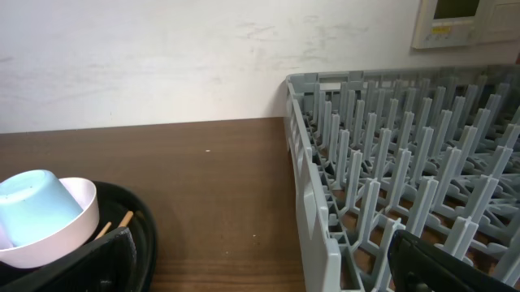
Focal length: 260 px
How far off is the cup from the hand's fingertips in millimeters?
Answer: 302 mm.
